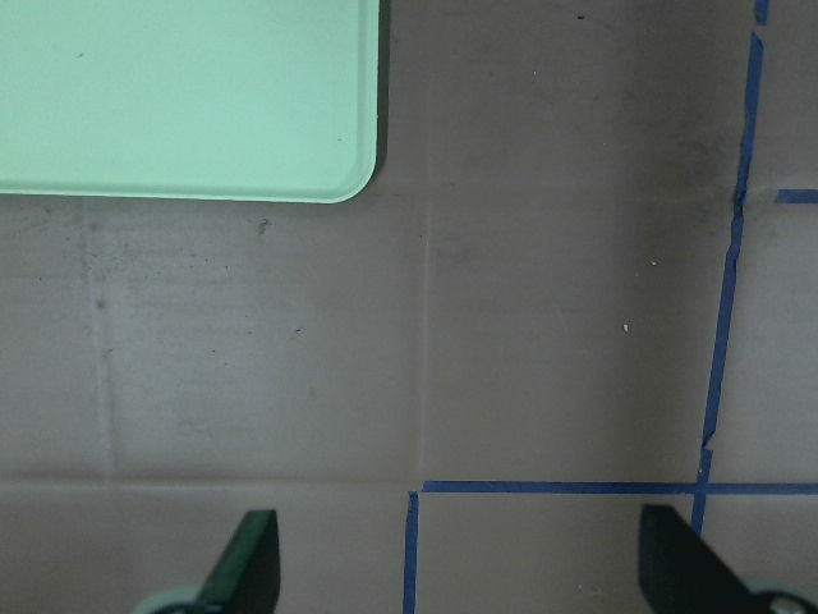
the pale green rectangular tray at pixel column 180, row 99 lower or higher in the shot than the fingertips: higher
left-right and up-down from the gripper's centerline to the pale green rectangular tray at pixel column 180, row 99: left by 175 mm / up by 177 mm
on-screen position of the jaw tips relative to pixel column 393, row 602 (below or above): above
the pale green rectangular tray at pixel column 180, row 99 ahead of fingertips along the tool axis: 271 mm
